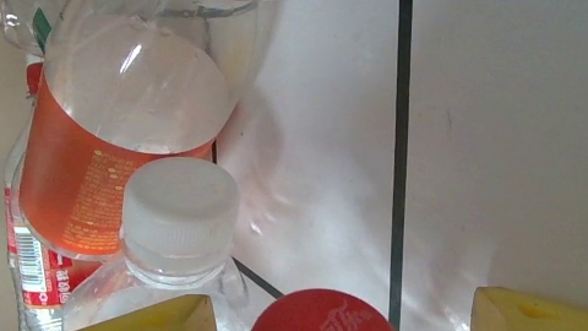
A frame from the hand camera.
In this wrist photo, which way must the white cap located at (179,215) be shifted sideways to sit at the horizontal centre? Right.
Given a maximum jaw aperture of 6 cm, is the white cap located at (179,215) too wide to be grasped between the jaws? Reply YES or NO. NO.
